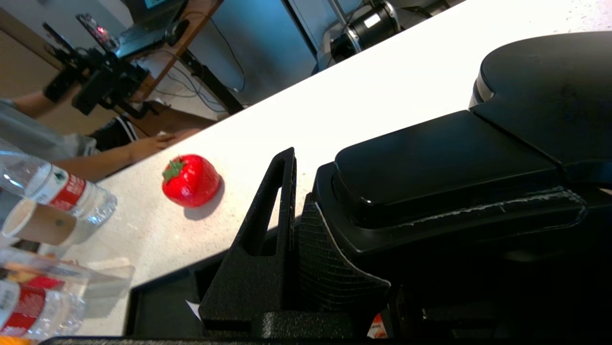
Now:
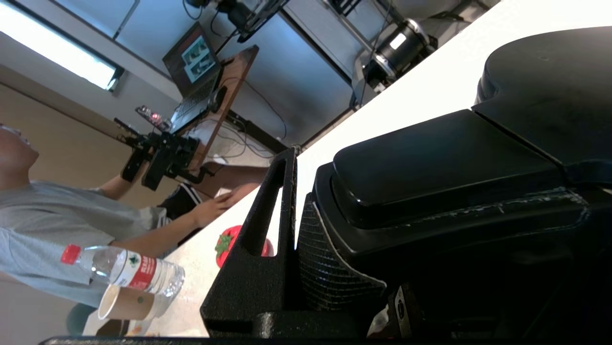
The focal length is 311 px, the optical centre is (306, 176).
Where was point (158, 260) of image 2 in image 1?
[89, 183]
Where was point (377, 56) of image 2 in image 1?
[349, 31]
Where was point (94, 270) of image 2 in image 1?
[8, 178]
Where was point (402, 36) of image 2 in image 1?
[377, 17]
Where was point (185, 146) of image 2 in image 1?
[131, 74]
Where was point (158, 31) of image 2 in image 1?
out of view
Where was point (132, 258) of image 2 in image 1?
[57, 174]
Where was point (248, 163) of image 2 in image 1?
[196, 112]
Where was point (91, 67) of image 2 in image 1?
out of view
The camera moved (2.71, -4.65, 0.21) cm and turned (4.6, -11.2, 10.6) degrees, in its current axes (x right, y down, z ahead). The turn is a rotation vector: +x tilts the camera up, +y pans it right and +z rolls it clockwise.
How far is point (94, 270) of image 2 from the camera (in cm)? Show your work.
Same point in image 1: (8, 178)
Lens distortion: small
Without the rotation = (8, 178) rotated by (-4.6, 11.2, -10.6) degrees = (112, 243)
Parallax in y = 243 - 270 = -27 px
Pixels from centre = 243 - 176 = 67 px
Depth = (focal length · move down - pixels from centre · move ahead) / parallax = (311 · (-4.65) - 67 · 0.21) / (-27) = (-1446.15 - 14.07) / (-27) = -1460.22 / (-27) = 54.1 cm
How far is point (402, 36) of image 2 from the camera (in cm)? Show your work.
Same point in image 1: (377, 17)
Lens distortion: small
Without the rotation = (377, 17) rotated by (-4.6, 11.2, -10.6) degrees = (410, 23)
Parallax in y = 23 - 36 = -13 px
Pixels from centre = 23 - 176 = -153 px
Depth = (focal length · move down - pixels from centre · move ahead) / parallax = (311 · (-4.65) - (-153) · 0.21) / (-13) = (-1446.15 - (-32.13)) / (-13) = -1414.02 / (-13) = 108.8 cm
